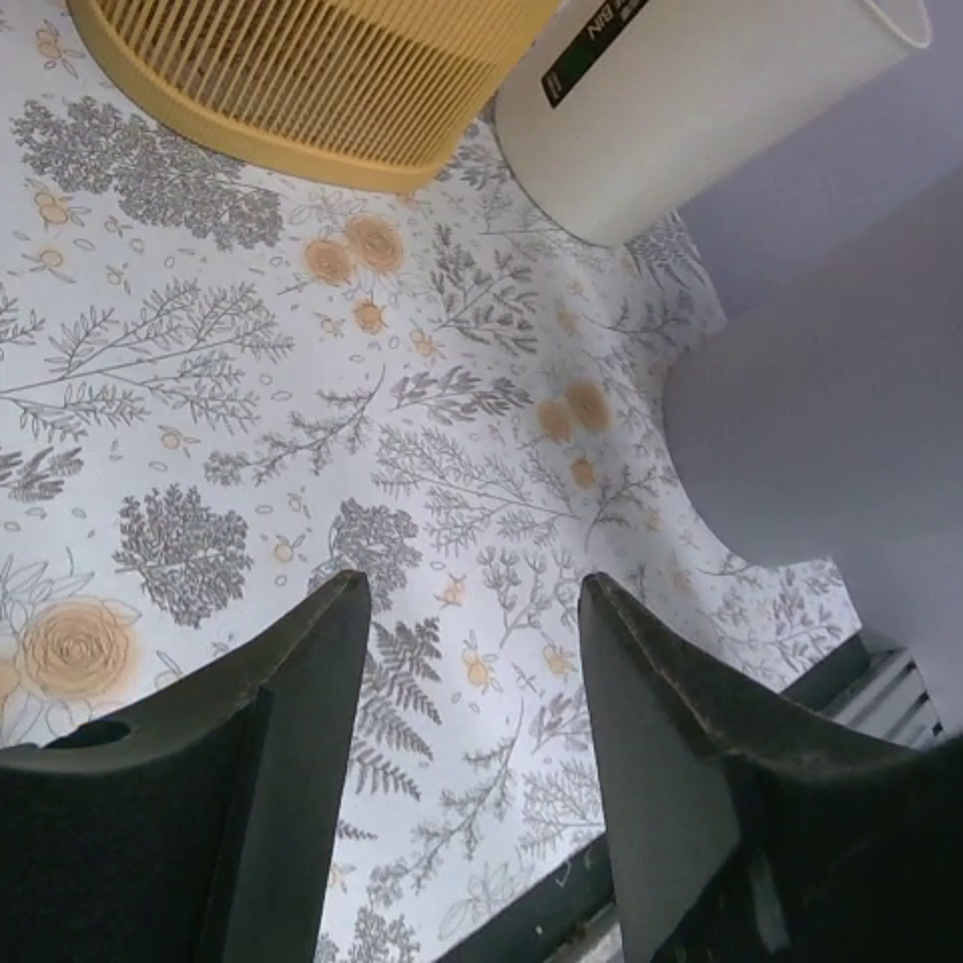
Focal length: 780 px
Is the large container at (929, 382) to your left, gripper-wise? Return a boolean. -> false
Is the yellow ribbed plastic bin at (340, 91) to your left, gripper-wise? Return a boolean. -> true
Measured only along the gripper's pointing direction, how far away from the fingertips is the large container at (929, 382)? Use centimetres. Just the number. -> 24.3
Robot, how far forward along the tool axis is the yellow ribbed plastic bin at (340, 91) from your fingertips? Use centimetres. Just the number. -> 34.5
